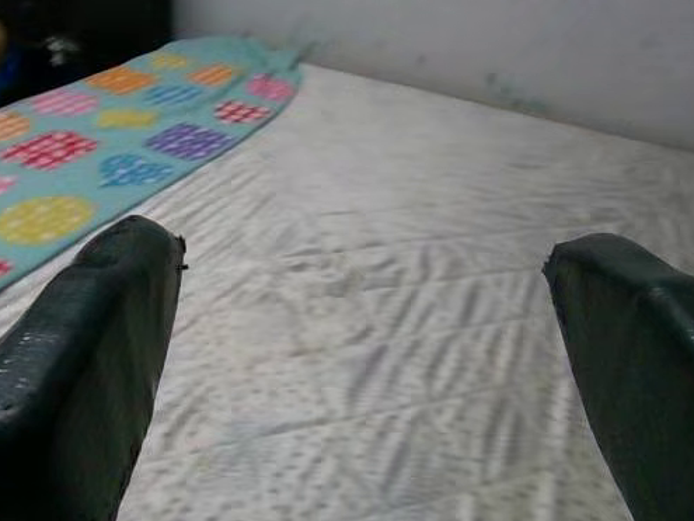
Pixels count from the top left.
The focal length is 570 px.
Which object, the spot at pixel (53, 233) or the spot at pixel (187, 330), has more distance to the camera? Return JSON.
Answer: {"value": "spot at pixel (53, 233)"}
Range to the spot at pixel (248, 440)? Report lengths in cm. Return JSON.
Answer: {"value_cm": 54.3}
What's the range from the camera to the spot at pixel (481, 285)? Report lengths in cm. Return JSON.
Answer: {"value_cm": 77.8}
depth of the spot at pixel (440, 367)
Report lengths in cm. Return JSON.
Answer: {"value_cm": 64.9}
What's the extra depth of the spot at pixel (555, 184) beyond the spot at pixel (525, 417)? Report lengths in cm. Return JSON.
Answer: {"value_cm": 43.9}
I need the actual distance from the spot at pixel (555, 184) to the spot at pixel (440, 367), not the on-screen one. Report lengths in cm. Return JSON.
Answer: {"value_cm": 54.4}
